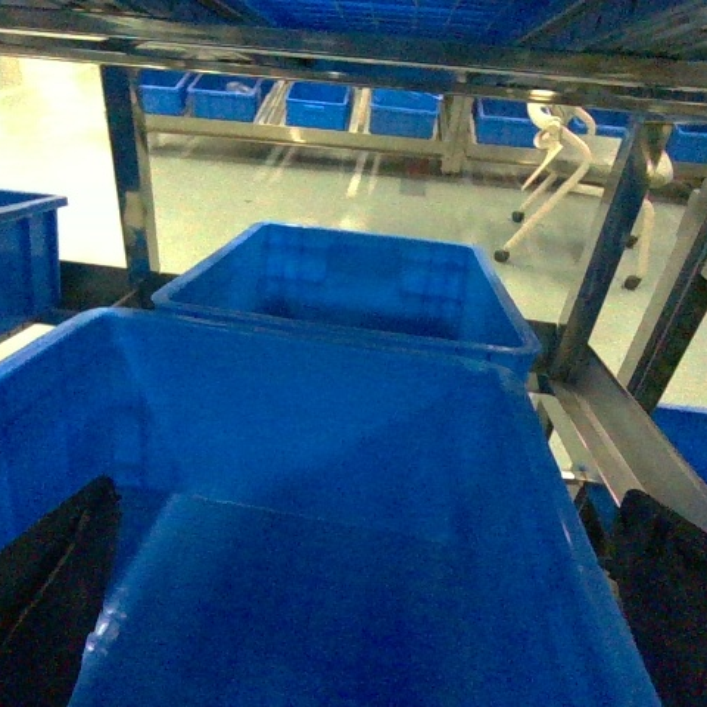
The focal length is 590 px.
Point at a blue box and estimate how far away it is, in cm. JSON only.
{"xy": [379, 290], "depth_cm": 87.0}
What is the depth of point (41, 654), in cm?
7.4
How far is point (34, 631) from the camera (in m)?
0.071
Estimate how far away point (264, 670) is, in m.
0.367
